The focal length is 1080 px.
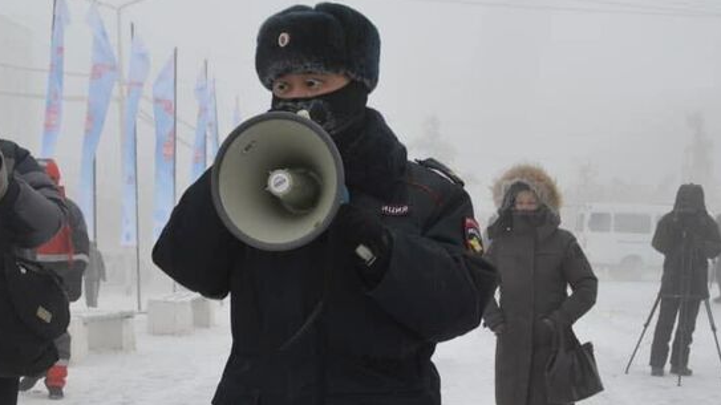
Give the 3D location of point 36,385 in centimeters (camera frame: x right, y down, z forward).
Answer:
(-289, 163, 961)

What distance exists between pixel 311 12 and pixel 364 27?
0.41 ft

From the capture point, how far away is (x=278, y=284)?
7.52 ft

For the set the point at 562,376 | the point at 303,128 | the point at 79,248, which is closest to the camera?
the point at 303,128

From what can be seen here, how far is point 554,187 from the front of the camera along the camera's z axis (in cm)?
609

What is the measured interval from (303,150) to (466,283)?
46 centimetres

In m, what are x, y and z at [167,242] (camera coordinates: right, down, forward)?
(-0.43, 0.09, 2.39)

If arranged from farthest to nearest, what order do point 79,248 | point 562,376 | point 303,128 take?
1. point 79,248
2. point 562,376
3. point 303,128

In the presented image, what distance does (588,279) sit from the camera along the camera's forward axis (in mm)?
5753

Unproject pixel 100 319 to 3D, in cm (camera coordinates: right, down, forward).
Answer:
(-285, 128, 1182)

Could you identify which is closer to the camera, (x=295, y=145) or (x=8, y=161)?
(x=295, y=145)

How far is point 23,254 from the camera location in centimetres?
353

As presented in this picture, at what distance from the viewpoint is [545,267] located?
18.9 ft

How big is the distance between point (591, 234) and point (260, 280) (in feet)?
117

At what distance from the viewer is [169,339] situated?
13.7 m

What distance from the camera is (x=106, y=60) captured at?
17148mm

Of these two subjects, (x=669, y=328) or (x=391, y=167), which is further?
(x=669, y=328)

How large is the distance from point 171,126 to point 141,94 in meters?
0.77

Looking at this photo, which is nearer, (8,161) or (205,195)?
(205,195)

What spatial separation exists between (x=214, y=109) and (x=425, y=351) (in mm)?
24088

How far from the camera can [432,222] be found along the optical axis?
238 cm

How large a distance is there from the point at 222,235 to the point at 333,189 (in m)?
0.38

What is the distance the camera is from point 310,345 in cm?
226
